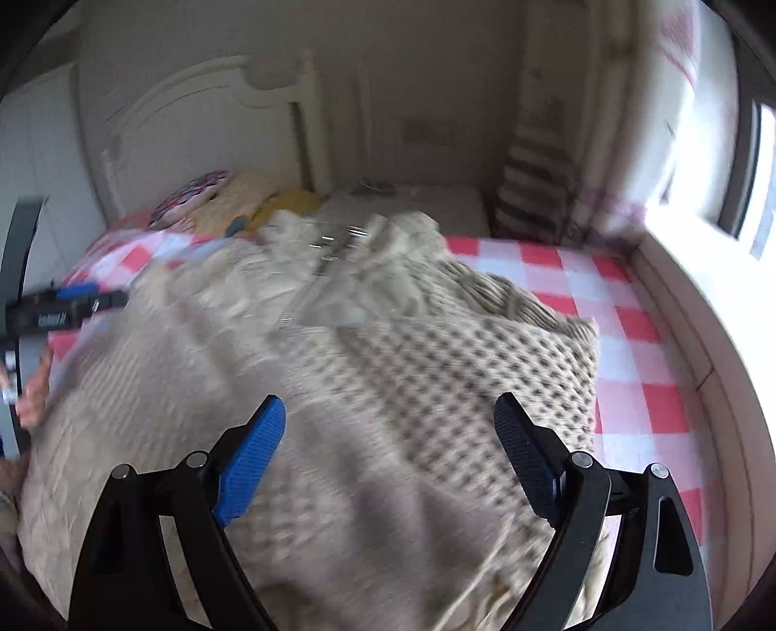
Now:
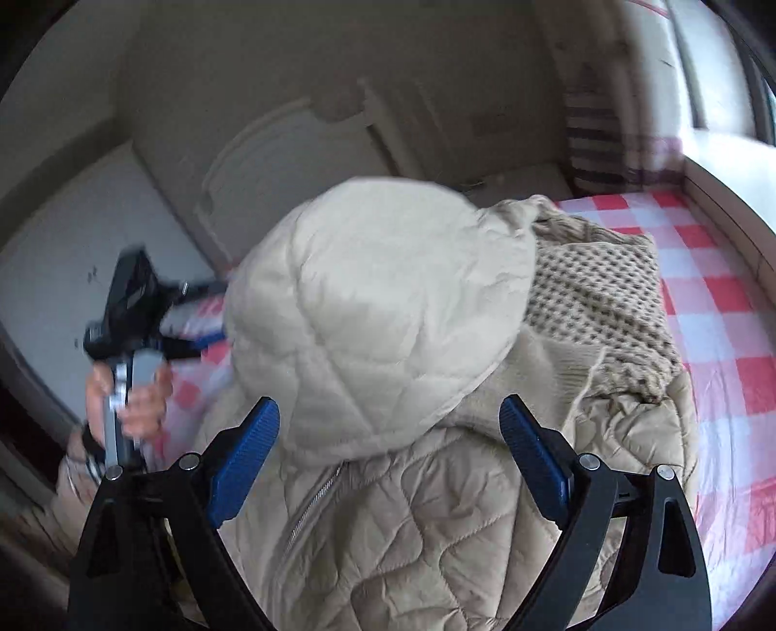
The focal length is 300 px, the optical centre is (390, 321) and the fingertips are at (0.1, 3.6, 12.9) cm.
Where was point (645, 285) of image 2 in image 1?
[577, 404]
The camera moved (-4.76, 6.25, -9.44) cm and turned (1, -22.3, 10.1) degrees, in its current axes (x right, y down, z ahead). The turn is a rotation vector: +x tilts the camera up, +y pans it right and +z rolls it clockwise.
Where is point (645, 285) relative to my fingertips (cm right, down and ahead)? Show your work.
Same point in image 1: (577, 404)
Lens distortion: too large to triangulate
Depth by eye ≈ 20.0 cm
Right of the camera ≈ 23.5 cm
Down from the camera ≈ -3.3 cm
From the fingertips = (right, down, depth) - fingertips = (23.5, -3.3, 20.0) - (0.1, 3.6, 12.9) = (23.4, -6.9, 7.1) cm
Between the fingers? no
